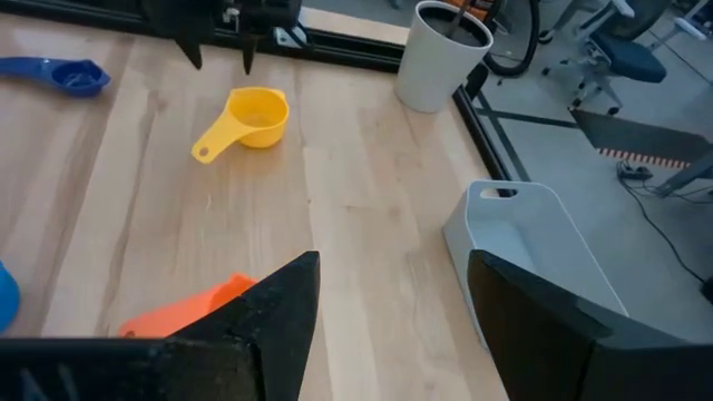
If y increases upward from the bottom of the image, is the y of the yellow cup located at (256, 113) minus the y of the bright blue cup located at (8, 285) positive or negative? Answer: positive
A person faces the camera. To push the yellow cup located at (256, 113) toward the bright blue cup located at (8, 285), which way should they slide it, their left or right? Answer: right
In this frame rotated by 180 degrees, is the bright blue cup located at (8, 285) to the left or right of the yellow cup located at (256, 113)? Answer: right
